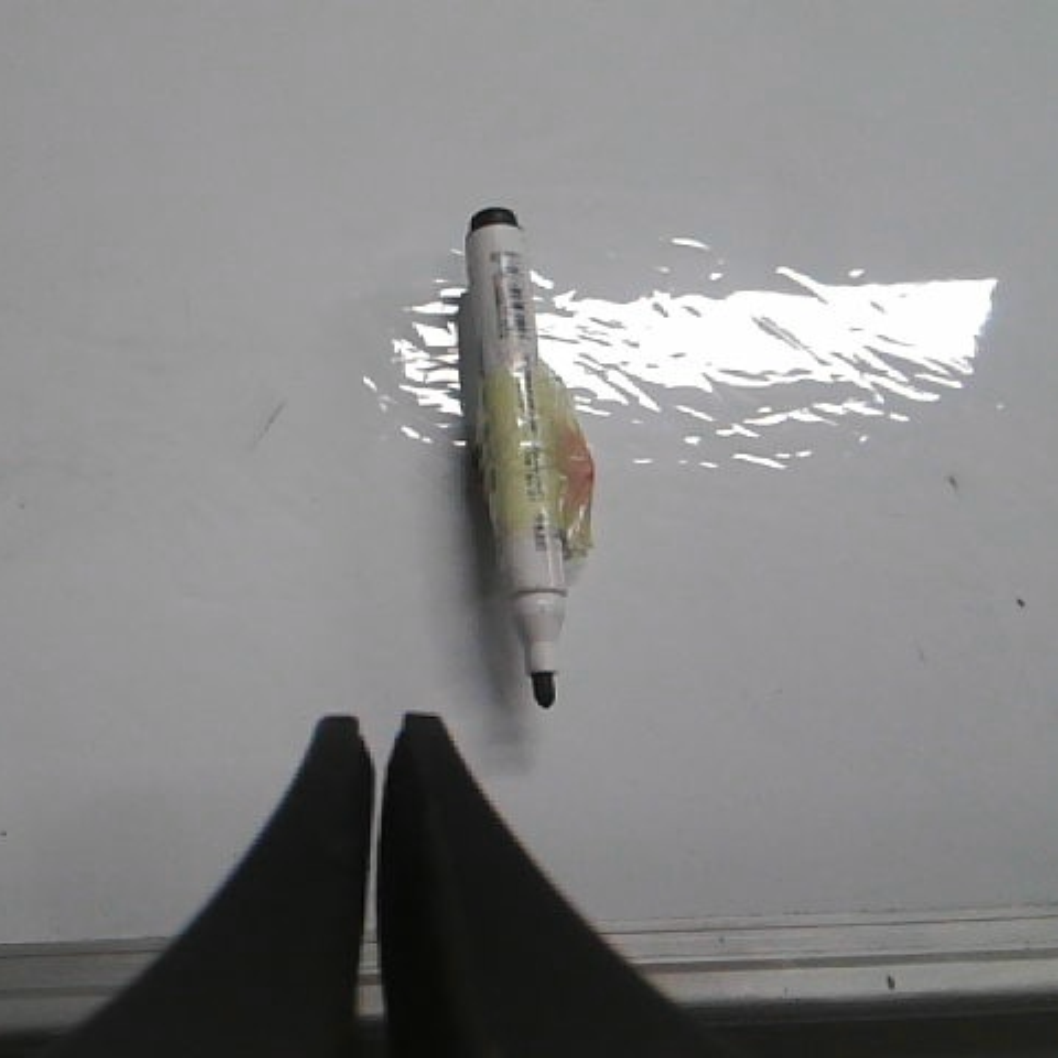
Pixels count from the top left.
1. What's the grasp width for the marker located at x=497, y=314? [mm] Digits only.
17
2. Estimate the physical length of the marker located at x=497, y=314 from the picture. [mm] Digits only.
126
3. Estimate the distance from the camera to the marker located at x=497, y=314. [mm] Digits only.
271
